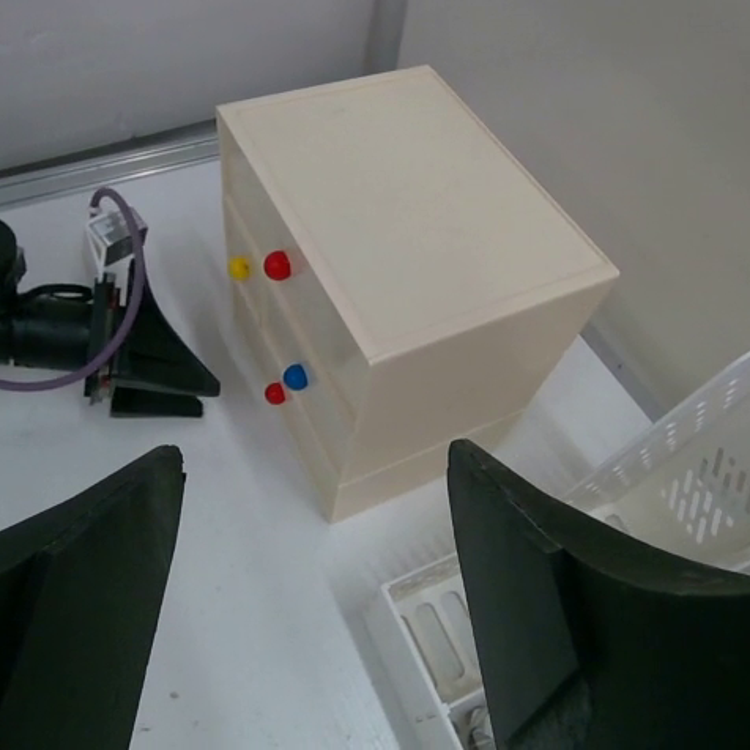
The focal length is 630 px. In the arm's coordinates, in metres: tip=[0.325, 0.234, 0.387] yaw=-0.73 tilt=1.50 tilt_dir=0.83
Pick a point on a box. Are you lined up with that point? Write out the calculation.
Box: pixel (416, 284)
Going straight down, the gripper lands at: (267, 698)
Error right in the image: about 0.065 m
Error up in the image: about 0.171 m
Image right, in the arm's axes = (cos(yaw), sin(yaw)) = (cos(-0.73), sin(-0.73)) = (0.745, -0.667)
Image up, in the arm's axes = (-sin(yaw), cos(yaw)) = (0.667, 0.745)
Move = error right * image right + error up * image up = 0.065 * (0.745, -0.667) + 0.171 * (0.667, 0.745) = (0.162, 0.084) m
Target = tip + move = (0.325, 0.234) + (0.162, 0.084) = (0.487, 0.318) m
Length of the move = sqrt(0.162^2 + 0.084^2) = 0.182 m
Lined up (within 0.02 m)? 0.182 >= 0.02, so no
